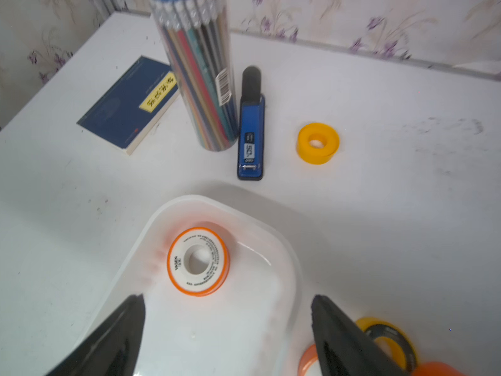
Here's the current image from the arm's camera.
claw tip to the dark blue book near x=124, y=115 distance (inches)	14.7
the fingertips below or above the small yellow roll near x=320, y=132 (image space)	below
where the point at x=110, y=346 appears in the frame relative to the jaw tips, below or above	below
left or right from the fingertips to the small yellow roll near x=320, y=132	right
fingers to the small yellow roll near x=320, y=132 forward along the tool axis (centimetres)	24.2
